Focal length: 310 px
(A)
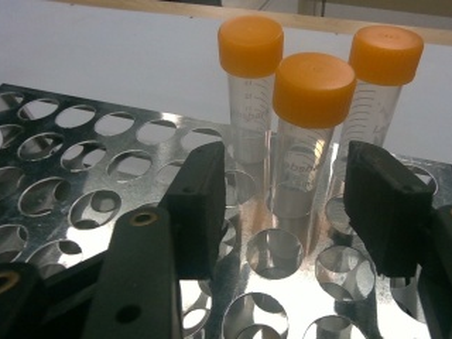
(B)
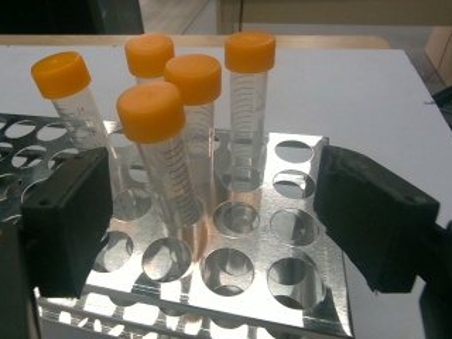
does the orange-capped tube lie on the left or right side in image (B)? Left.
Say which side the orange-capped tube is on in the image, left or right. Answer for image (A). Right.
